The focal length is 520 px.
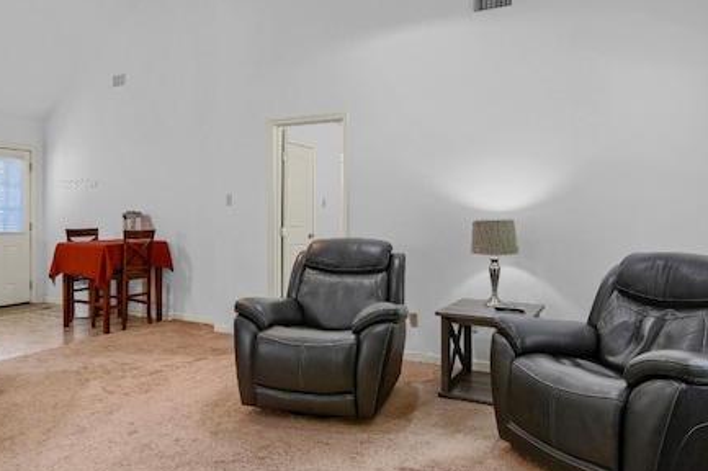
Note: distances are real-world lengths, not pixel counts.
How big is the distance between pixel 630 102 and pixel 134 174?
4967 mm

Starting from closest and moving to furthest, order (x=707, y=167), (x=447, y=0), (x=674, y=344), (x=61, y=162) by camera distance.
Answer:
(x=674, y=344)
(x=707, y=167)
(x=447, y=0)
(x=61, y=162)

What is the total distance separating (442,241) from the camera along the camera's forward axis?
396cm

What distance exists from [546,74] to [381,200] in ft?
5.05

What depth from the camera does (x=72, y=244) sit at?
5197 mm

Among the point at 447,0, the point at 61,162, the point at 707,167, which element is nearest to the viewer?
the point at 707,167

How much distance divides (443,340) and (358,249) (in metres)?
0.81

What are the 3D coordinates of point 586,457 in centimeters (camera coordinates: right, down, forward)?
(91, 87, 206)

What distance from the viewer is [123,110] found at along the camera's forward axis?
19.3 ft

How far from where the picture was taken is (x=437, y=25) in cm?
390

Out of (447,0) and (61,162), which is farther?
(61,162)

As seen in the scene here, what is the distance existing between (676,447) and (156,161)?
17.5ft

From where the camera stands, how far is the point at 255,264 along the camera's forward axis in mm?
4863

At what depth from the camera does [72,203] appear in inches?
252

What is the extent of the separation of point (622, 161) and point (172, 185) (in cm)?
437

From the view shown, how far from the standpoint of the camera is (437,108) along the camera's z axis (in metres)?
3.93

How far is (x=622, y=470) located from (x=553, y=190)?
6.57 feet

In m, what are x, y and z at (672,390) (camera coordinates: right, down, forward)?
(1.13, 0.55, 1.84)

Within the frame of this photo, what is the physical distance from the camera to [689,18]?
3086mm

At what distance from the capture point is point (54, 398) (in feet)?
10.8

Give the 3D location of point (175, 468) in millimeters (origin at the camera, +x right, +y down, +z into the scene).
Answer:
(-791, 1034, 2395)

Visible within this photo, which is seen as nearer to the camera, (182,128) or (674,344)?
(674,344)

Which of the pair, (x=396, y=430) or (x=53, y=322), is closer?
(x=396, y=430)
